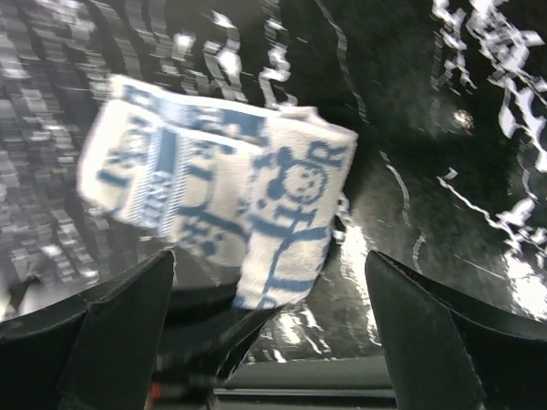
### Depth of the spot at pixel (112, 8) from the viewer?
Estimated at 32.2cm.

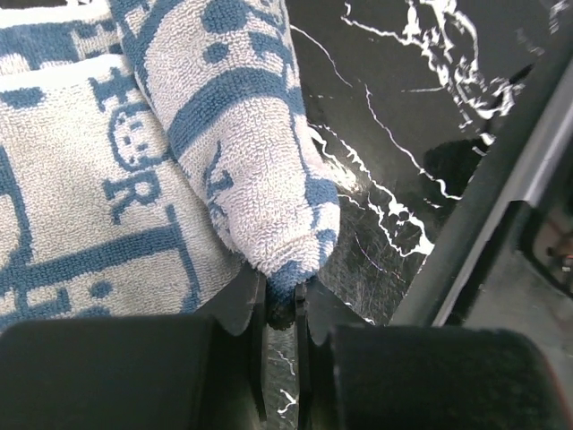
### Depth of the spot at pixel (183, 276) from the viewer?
Estimated at 14.5cm.

